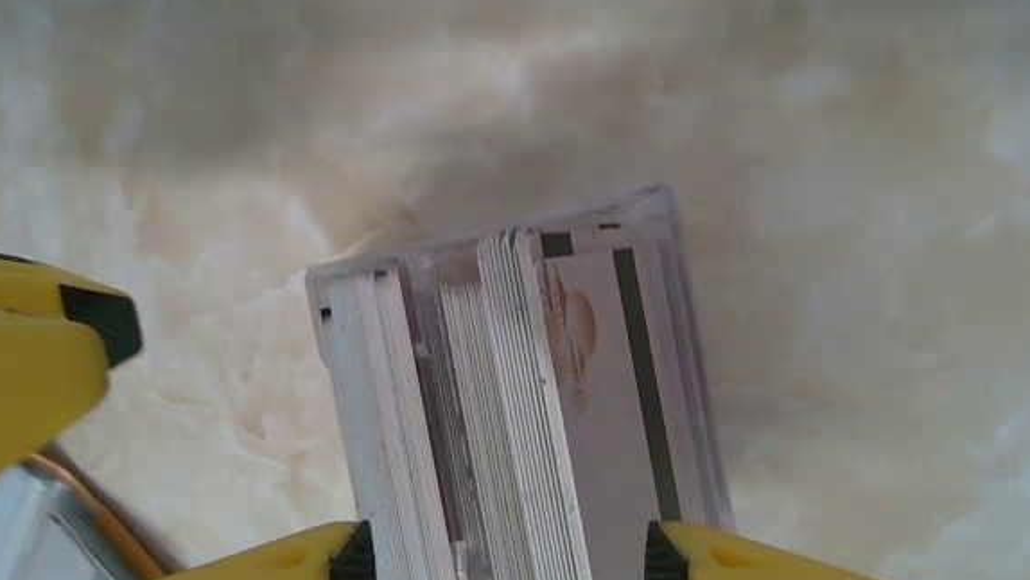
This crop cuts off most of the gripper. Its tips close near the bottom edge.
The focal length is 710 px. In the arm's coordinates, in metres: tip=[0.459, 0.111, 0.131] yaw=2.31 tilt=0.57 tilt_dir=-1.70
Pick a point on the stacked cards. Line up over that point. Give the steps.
Stacked cards: pixel (560, 444)
Spot straight below the gripper: (579, 487)
Gap right in the picture ≈ -0.003 m
Gap up in the picture ≈ 0.008 m
Picture right, in the arm's axes = (cos(yaw), sin(yaw)) = (cos(2.31), sin(2.31)) = (-0.674, 0.739)
Picture up, in the arm's axes = (-sin(yaw), cos(yaw)) = (-0.739, -0.674)
Move = gap right × picture right + gap up × picture up = -0.003 × (-0.674, 0.739) + 0.008 × (-0.739, -0.674) = (-0.004, -0.008) m
New position = tip + move = (0.459, 0.111) + (-0.004, -0.008) = (0.455, 0.103) m
Distance to move = √((-0.004)² + (-0.008)²) = 0.009 m
Lined up to begin with (within 0.02 m)? 0.009 < 0.02, so yes
